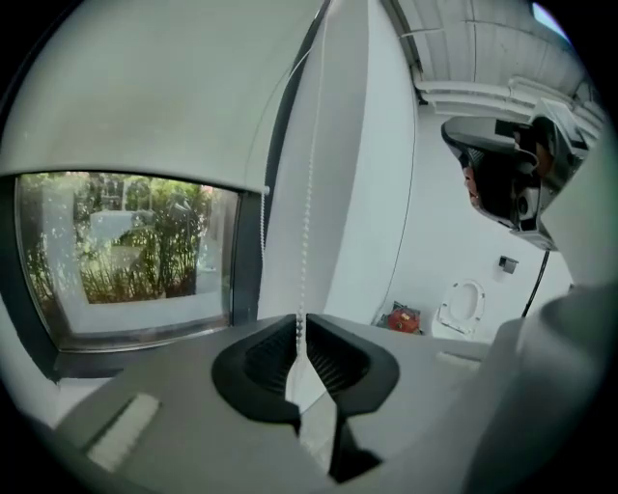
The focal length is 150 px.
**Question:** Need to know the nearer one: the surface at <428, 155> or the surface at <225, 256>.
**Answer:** surface at <225, 256>

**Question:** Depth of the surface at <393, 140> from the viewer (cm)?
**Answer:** 35.0

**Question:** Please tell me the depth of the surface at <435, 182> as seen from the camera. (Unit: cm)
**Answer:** 101.6

